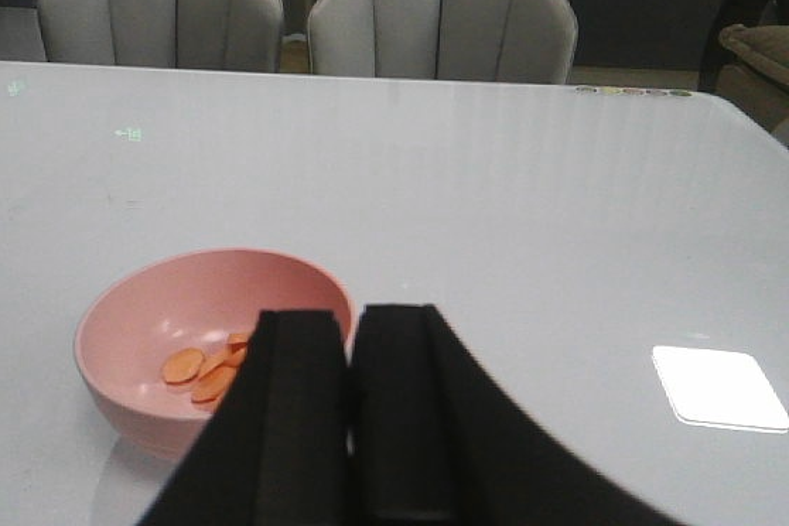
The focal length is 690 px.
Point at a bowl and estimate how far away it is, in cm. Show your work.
Location: (193, 299)
Opposite edges: (96, 405), (306, 261)
Span in pixels = sqrt((306 - 96)^2 + (405 - 261)^2) = 255 px
Real span ≈ 13.2 cm
Depth = focal length * real span / span in pixels = 690 * 13.2 / 255 = 35.7 cm
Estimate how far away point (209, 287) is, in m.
0.391
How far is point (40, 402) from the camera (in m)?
0.367
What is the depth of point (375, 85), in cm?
86.5
